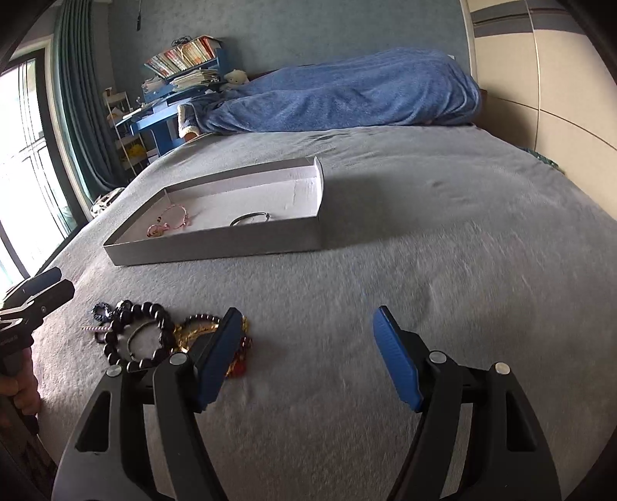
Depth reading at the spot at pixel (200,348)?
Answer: 8.0 cm.
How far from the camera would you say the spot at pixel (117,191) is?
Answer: 135.9 cm.
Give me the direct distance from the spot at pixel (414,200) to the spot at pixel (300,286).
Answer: 19.4 cm.
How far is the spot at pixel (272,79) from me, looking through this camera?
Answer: 103.1 cm.
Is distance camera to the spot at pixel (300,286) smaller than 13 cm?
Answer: No.
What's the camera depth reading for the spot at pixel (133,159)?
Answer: 167.5 cm.
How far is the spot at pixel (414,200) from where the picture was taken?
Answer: 28.0 cm.
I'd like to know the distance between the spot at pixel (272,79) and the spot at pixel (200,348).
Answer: 137.1 cm.
